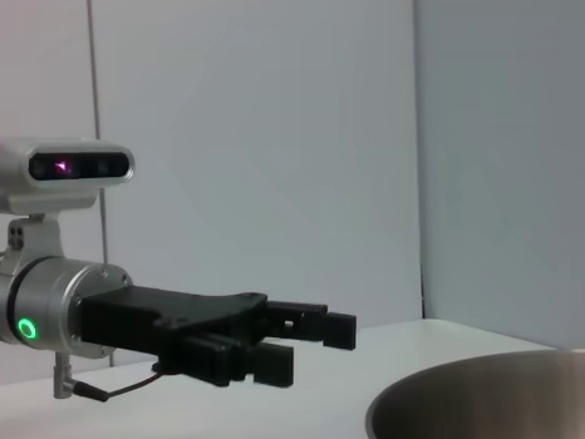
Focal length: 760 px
| straight-line distance pixel column 404, row 167 to the bowl at column 559, row 429 | 24.7 inches |
| green light pixel | column 28, row 329 |
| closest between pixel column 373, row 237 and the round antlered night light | no round antlered night light in this image |
